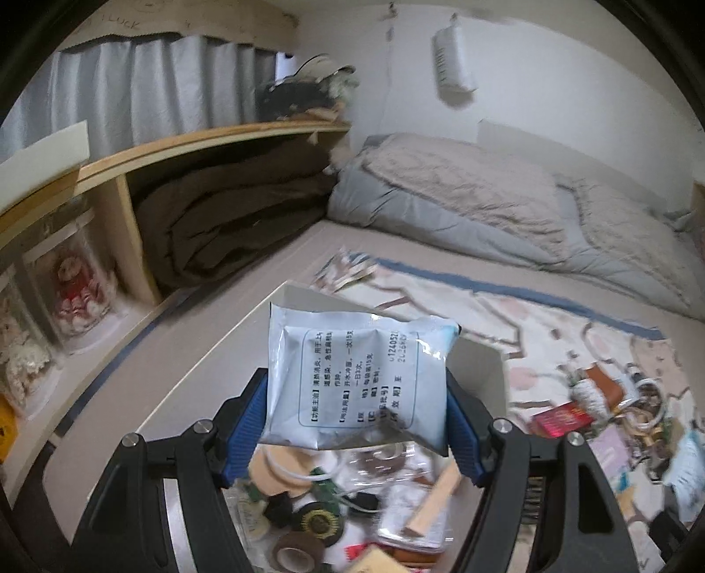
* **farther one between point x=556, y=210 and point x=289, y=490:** point x=556, y=210
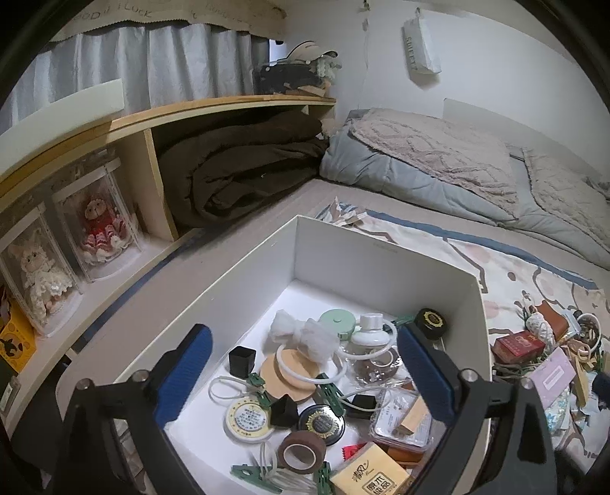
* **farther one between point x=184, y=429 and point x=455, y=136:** point x=455, y=136
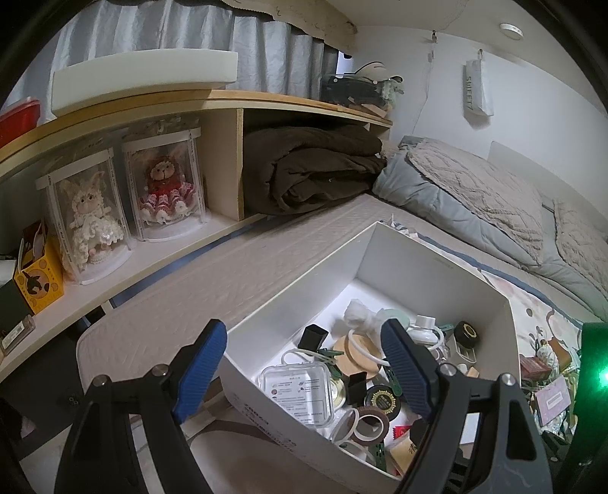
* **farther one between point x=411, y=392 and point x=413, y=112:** point x=413, y=112
